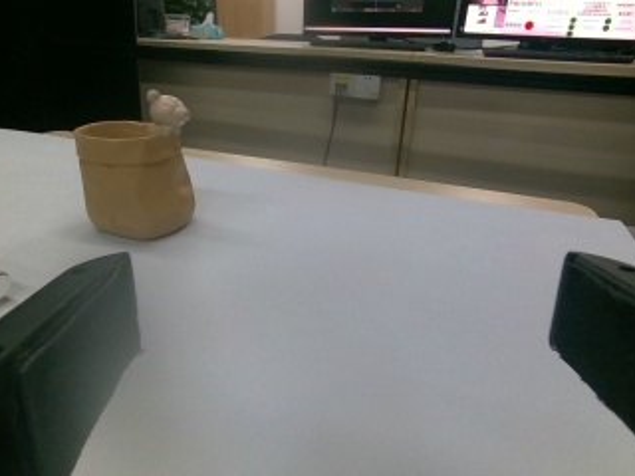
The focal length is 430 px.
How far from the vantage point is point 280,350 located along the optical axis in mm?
226

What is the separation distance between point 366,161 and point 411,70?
0.34m

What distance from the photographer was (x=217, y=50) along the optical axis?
4.973ft

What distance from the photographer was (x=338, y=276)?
0.29 m

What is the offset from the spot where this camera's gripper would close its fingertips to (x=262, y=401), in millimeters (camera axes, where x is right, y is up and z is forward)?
(-30, -68, 83)

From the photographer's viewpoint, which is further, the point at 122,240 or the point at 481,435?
the point at 122,240

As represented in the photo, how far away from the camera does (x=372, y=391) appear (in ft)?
0.67

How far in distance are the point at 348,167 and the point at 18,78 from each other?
1.04 metres

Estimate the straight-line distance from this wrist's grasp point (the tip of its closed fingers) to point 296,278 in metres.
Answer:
0.18

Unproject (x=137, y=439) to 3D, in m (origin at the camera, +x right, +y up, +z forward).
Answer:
(-0.074, -0.083, 0.175)

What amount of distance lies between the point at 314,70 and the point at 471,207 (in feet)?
3.94

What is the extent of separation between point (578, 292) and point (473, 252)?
263 mm

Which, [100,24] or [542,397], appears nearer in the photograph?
[542,397]

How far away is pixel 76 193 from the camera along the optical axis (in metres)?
0.41

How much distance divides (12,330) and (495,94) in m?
1.52

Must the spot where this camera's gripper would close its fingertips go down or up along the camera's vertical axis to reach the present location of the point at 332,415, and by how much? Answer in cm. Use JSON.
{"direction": "down", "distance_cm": 7.2}

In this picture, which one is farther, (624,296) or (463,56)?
(463,56)

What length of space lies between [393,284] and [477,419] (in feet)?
0.36

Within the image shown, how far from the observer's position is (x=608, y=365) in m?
0.07

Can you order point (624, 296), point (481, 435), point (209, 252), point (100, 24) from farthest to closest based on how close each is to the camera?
point (100, 24) → point (209, 252) → point (481, 435) → point (624, 296)

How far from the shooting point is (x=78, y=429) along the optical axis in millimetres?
68

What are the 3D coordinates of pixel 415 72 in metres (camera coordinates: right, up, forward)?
(0.313, 0.530, 1.385)

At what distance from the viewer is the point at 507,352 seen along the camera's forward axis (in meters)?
0.23

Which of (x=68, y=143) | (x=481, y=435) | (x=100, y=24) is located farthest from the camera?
(x=100, y=24)

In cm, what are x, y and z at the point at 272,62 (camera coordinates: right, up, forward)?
(-15.6, 60.9, 148.9)

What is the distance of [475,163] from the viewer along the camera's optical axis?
1.49 meters

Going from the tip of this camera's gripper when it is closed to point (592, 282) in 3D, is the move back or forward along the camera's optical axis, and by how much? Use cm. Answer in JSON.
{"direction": "back", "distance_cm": 3.9}
